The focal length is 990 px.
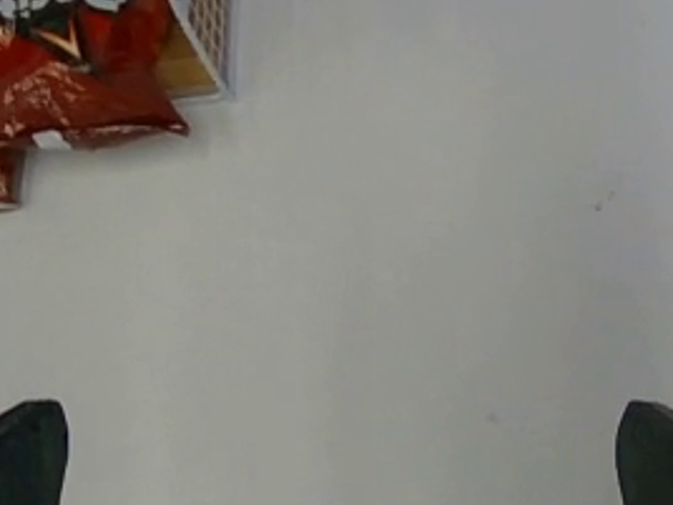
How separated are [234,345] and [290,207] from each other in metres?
0.081

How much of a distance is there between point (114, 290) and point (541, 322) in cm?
22.6

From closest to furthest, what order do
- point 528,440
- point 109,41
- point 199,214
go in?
point 528,440, point 109,41, point 199,214

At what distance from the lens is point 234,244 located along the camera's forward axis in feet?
1.733

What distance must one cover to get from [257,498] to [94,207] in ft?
0.626

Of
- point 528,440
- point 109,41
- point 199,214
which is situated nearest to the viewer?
point 528,440

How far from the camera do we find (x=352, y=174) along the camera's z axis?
53.1cm

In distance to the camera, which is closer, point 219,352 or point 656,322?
point 656,322

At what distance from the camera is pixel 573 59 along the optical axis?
0.534 m

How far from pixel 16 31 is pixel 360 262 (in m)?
0.213

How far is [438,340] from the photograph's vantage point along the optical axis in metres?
0.489

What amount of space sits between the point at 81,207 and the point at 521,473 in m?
0.281

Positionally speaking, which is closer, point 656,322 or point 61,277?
point 656,322

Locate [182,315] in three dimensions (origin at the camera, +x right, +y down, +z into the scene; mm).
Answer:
(-81, 33, 519)

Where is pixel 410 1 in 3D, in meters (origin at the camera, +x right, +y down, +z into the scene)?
(0.042, -0.143, 0.567)

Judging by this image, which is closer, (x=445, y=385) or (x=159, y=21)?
(x=445, y=385)

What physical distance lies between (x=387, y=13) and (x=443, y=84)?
0.188 ft

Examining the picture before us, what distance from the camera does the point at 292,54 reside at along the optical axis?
56.7 centimetres

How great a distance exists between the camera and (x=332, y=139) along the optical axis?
1.776ft

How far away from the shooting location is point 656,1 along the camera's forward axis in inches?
21.21

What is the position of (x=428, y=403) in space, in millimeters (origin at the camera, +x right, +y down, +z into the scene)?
(45, 74, 478)

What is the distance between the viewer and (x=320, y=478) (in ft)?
1.554

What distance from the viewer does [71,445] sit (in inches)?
19.81
